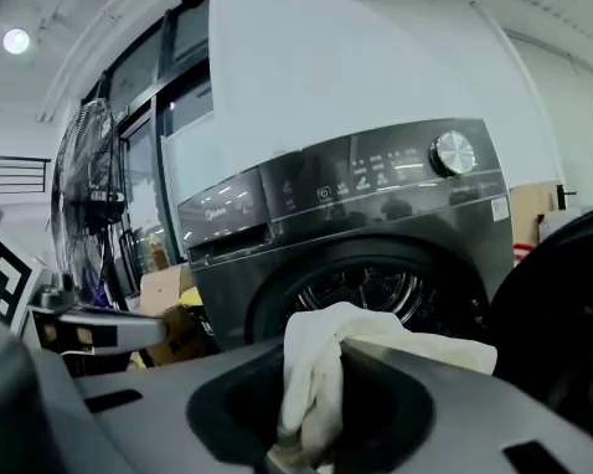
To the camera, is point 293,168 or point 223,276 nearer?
point 293,168

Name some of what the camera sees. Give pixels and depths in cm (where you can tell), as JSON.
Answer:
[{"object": "cloth", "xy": [315, 376]}, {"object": "drum", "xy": [367, 289], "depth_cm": 72.8}]

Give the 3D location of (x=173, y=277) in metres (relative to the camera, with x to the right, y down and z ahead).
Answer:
(-0.842, 0.263, 1.159)

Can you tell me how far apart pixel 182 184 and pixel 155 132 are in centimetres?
70.9

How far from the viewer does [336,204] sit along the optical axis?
251mm

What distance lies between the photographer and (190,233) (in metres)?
0.343

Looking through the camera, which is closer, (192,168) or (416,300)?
(416,300)

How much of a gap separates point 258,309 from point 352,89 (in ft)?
3.931

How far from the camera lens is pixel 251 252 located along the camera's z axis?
11.65 inches

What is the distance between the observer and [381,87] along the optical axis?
858mm

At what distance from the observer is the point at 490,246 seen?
0.202m

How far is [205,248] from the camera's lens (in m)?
0.333

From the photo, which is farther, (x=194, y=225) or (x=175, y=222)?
(x=175, y=222)

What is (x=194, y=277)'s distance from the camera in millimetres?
350

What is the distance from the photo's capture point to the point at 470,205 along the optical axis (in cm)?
20.6

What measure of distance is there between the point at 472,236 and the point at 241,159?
3.901 ft

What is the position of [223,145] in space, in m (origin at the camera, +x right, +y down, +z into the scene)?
(-0.474, -0.588, 1.135)

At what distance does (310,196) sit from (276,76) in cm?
123.1
